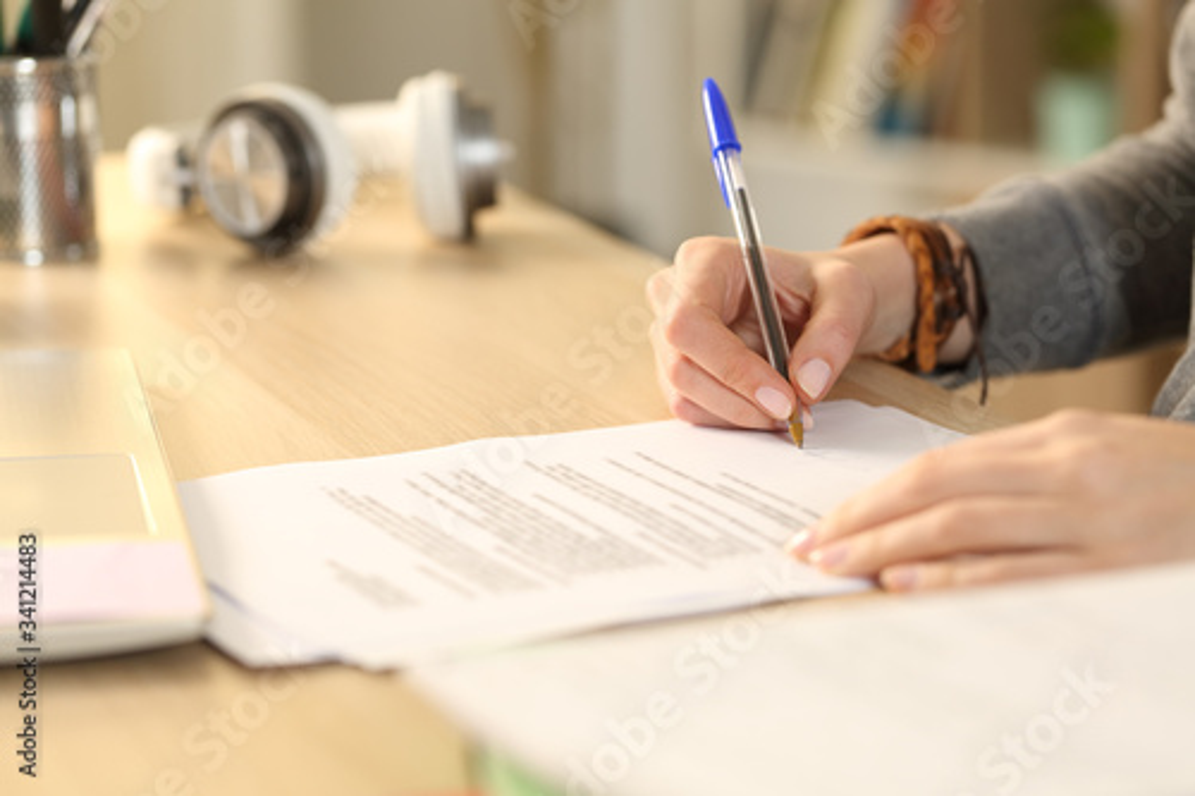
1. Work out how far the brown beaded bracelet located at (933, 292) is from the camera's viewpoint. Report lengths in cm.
96.1 cm
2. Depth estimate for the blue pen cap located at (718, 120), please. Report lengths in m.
0.885 m
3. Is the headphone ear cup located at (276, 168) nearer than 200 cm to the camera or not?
yes
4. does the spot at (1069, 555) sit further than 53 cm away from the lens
yes
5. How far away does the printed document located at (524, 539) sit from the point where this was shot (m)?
0.726 m
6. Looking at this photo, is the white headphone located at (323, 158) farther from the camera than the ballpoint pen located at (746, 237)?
yes
